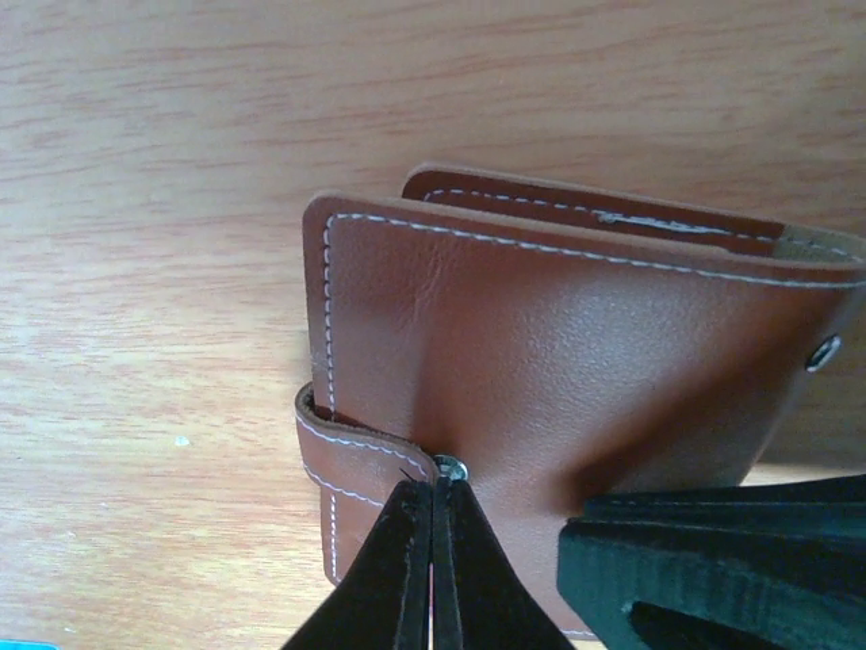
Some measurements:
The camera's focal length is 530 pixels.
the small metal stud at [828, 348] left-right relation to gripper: right
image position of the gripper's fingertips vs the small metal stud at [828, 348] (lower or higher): lower
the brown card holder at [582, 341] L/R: right
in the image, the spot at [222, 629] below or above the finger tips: below
